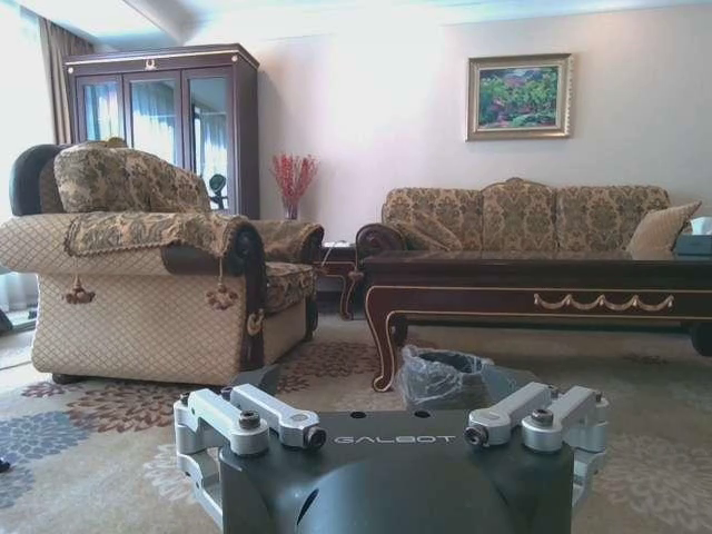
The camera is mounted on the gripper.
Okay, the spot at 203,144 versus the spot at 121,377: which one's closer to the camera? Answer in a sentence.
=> Out of the spot at 203,144 and the spot at 121,377, closest to the camera is the spot at 121,377.
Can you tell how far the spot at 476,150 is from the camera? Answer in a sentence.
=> The depth of the spot at 476,150 is 11.5 ft.
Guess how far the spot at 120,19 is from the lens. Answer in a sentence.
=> The distance from the camera to the spot at 120,19 comes out to 11.2 ft.
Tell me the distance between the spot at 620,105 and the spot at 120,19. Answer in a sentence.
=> The spot at 620,105 and the spot at 120,19 are 12.9 ft apart.
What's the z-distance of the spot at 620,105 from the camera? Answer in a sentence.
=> The photo places the spot at 620,105 at a depth of 10.8 ft.
